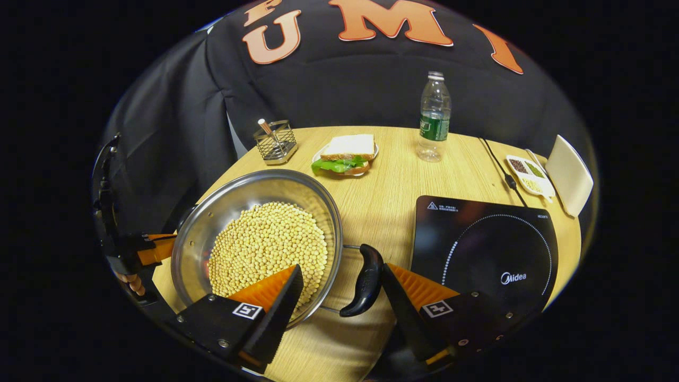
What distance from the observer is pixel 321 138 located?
513mm

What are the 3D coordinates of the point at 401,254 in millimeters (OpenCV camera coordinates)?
(81, 90, 205)

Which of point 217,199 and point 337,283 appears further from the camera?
point 217,199

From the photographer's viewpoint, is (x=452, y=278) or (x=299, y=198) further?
(x=299, y=198)

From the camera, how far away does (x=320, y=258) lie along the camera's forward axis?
187 mm

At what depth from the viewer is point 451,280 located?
121mm

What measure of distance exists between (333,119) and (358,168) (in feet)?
1.35

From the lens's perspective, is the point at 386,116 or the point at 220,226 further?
the point at 386,116

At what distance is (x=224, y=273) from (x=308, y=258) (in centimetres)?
14.3

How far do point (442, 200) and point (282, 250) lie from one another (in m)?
0.23

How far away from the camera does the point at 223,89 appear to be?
510mm

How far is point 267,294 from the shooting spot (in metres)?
0.09

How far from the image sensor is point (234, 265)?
194 mm

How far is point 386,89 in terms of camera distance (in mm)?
453

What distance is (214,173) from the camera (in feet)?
2.12

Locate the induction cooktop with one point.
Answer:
[485,249]

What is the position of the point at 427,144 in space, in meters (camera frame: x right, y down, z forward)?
(0.183, -0.122, 0.314)

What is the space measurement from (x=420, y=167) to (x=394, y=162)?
60mm
